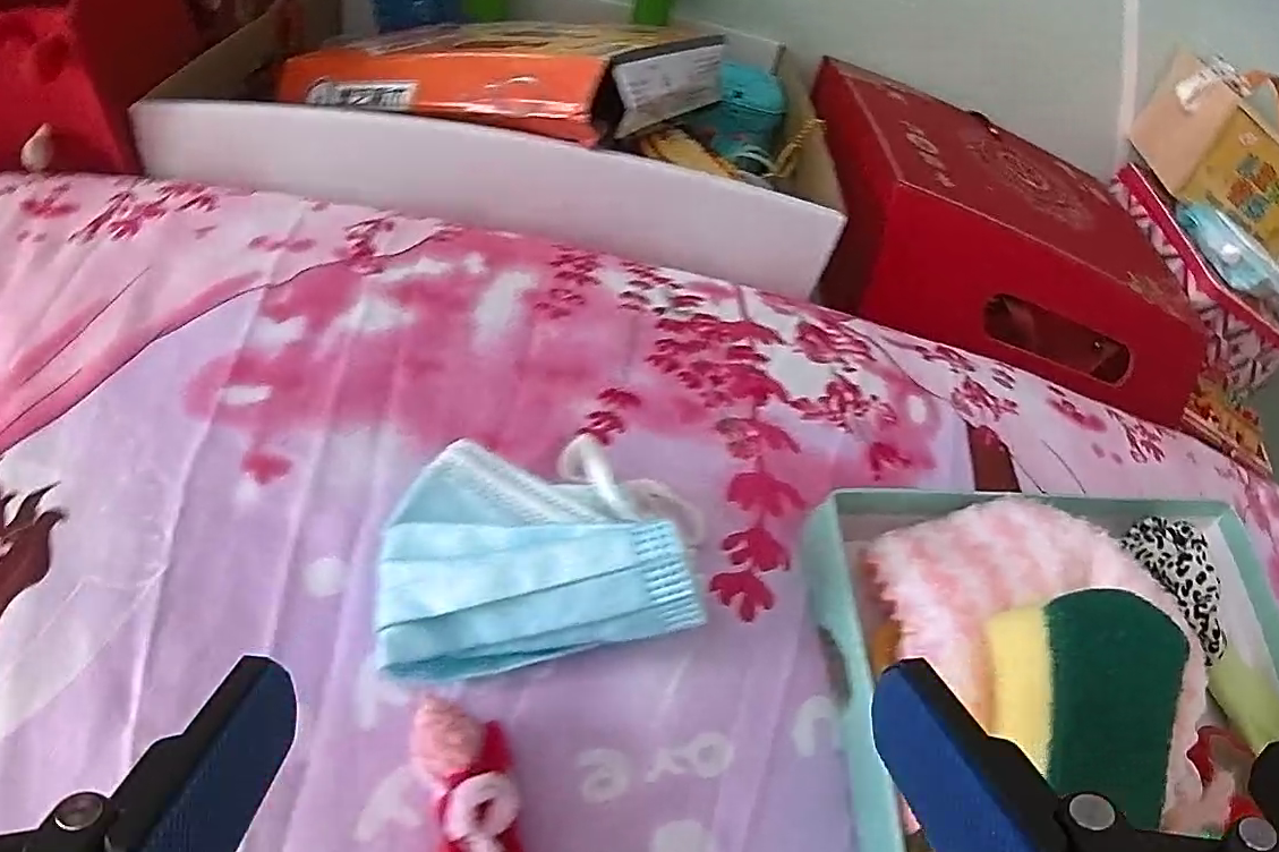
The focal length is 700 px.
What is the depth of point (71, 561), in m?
0.18
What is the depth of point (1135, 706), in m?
0.13
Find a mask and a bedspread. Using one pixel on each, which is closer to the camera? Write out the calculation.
Mask: pixel (503, 569), depth: about 17.9 cm
Bedspread: pixel (50, 451), depth: about 20.4 cm
Comparison: 17.9 < 20.4
Closer to the camera: mask
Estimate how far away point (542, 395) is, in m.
0.26
